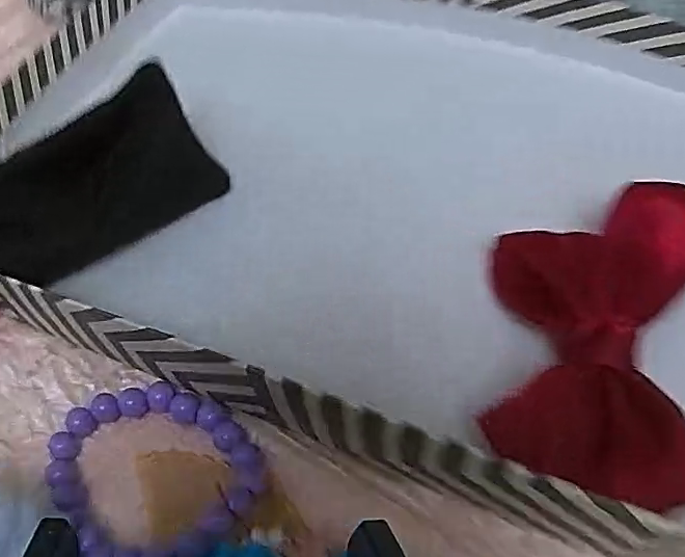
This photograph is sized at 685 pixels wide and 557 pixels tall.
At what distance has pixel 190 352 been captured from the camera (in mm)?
162

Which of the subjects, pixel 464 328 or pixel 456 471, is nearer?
pixel 456 471

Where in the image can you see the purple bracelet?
(159,479)

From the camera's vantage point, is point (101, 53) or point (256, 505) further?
point (101, 53)

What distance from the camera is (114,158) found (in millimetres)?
209

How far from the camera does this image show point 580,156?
245 mm

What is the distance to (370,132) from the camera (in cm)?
26.1

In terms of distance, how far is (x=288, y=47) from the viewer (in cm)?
31.0

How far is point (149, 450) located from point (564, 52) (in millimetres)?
256

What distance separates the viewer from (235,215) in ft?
0.777

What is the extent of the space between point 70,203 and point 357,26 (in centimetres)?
18.6

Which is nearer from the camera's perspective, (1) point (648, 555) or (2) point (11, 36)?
(1) point (648, 555)

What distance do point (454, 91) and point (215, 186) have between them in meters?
0.115

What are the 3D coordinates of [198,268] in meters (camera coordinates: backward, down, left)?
(-0.221, -0.004, 0.050)

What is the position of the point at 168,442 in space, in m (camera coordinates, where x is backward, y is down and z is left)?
(-0.182, 0.049, 0.052)

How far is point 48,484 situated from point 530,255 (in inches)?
6.55

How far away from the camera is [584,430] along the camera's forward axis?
0.516 ft

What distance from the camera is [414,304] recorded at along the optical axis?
0.205 m
